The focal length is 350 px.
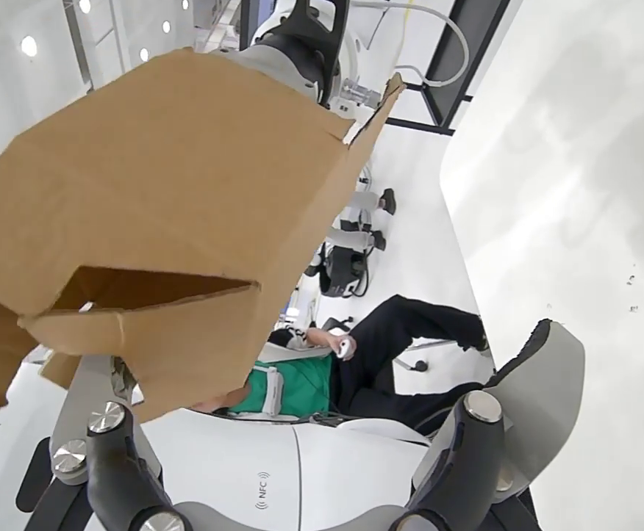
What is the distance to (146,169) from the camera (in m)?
0.102

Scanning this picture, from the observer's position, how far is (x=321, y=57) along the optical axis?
24.1 centimetres

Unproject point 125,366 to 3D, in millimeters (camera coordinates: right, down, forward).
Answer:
(-67, 34, 113)

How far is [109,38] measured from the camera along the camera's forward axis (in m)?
4.007

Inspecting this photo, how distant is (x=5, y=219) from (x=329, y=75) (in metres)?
0.216

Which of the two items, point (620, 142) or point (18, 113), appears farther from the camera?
point (18, 113)

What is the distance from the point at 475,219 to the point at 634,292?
0.241 m

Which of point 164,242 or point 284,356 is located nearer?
point 164,242

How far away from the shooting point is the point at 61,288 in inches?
3.16

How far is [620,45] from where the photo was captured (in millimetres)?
275

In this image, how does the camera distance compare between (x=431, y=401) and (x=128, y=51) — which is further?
(x=128, y=51)

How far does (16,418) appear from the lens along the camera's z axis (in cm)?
31.7

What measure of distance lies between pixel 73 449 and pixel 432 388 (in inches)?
70.69

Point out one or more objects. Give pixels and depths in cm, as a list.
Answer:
- carton (162, 178): 10.2 cm

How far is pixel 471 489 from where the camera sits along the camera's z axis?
61 millimetres

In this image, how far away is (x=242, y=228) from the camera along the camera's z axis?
101 mm

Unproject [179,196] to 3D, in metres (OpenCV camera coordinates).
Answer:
(-0.041, -0.020, 0.100)

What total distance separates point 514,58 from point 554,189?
19.5cm
